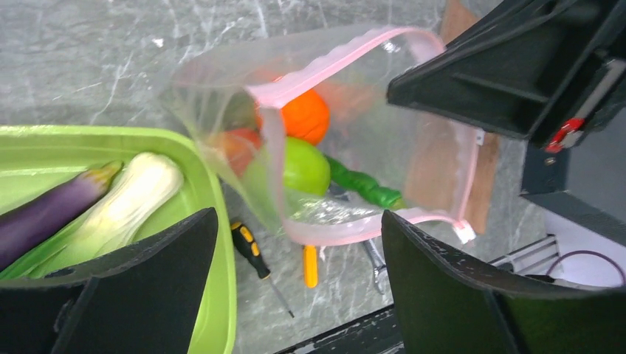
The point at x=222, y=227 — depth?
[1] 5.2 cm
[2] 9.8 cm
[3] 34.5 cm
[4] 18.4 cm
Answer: 3
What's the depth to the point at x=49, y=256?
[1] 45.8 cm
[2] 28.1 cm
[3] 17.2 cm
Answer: 2
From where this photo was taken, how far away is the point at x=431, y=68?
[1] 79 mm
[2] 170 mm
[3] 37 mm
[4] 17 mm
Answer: 2
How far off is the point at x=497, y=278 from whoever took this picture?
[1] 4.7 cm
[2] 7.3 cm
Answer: 2
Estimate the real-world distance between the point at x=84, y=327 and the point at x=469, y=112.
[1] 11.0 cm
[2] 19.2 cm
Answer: 2
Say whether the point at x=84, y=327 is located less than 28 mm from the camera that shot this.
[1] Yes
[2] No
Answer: 2
